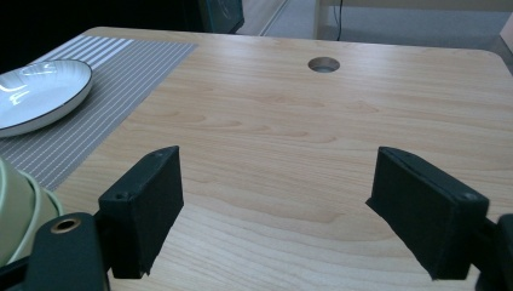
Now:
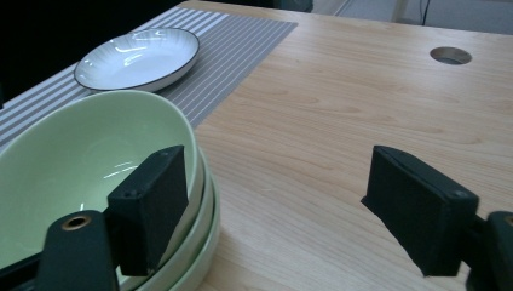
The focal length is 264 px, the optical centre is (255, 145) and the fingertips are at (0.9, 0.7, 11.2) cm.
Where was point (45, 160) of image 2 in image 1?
out of view
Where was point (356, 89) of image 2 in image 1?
[240, 103]
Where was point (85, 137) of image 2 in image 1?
out of view
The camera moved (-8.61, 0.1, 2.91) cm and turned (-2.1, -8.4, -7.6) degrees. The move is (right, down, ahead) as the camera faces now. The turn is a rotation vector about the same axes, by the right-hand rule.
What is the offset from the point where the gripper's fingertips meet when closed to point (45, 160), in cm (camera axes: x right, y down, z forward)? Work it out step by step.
Same point in image 1: out of view, so can't triangulate
Depth by eye ≈ 16.3 cm
Right of the camera ≈ -13.2 cm
Down from the camera ≈ 1.0 cm
From the fingertips = (right, down, depth) - fingertips = (-13.2, 1.0, 16.3) - (0.9, 0.7, 11.2) = (-14.1, 0.3, 5.1) cm
If I closed now, would that point be between the fingertips? no
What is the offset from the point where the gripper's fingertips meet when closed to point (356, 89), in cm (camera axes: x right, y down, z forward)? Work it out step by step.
Same point in image 1: (240, 103)
Lens distortion: small
Corrected for the turn = (240, 103) rotated by (2.1, 8.4, 7.6) degrees = (285, 94)
Shift in x = 285 - 356 = -71 px
Pixels from centre = 285 - 255 = 30 px
Depth = (focal length * move right - pixels from centre * move ahead) / shift = (264 * (-8.61) - 30 * 2.91) / (-71) = (-2273.04 - 87.3) / (-71) = -2360.34 / (-71) = 33.2 cm
Right of the camera = (x - centre x) * depth / focal length = (356 - 255) * 33.2 / 264 = 12.7 cm
Down from the camera = (y - centre y) * depth / focal length = (89 - 145) * 33.2 / 264 = -7.0 cm
From the fingertips = (right, down, depth) - fingertips = (12.7, -7.0, 33.2) - (0.9, 0.7, 11.2) = (11.8, -7.7, 22.0) cm
If I closed now, would that point be between the fingertips? no
